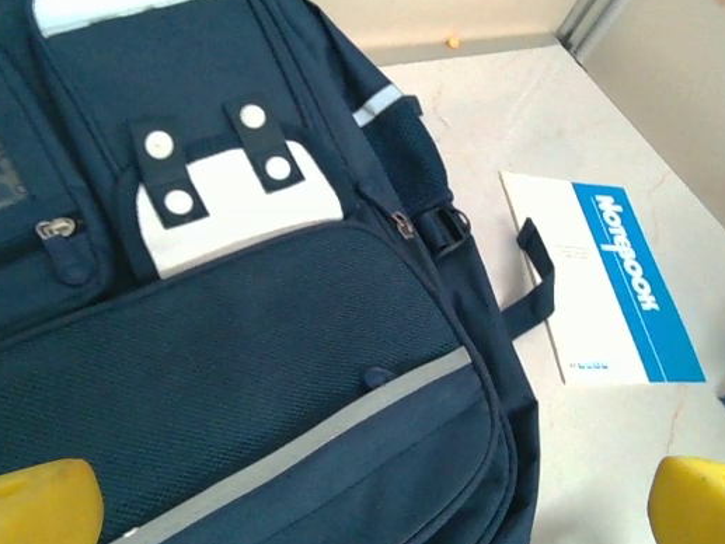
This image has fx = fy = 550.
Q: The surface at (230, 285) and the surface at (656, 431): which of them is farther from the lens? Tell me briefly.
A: Farther: the surface at (656, 431)
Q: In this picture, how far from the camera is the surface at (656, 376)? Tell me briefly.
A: The surface at (656, 376) sits about 42.2cm away.
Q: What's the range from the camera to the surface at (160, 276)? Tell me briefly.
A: Looks like 26.8cm.
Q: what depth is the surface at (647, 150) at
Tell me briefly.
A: Roughly 59.4cm.
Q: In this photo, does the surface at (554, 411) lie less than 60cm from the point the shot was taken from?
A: yes
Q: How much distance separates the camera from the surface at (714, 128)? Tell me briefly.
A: 61.5cm or so.
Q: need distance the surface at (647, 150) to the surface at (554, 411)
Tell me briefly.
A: About 35.9cm, straight-line.
